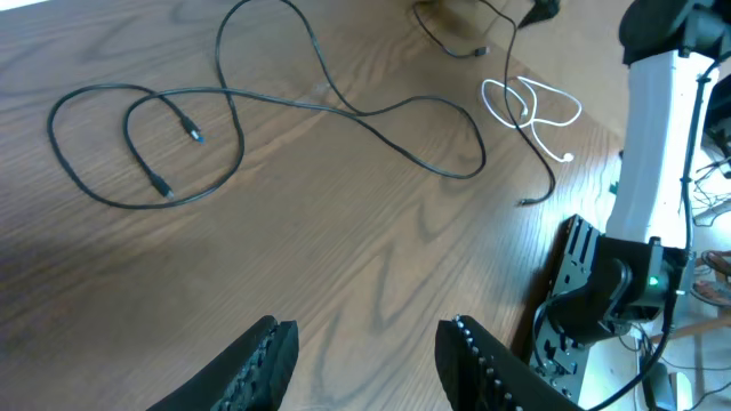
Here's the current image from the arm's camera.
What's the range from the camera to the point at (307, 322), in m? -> 0.379 m
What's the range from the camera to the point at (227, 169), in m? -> 0.436 m
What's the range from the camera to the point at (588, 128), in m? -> 0.797 m
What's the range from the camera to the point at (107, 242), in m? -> 0.350 m
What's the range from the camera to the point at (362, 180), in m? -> 0.499 m
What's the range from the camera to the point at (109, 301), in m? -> 0.326 m
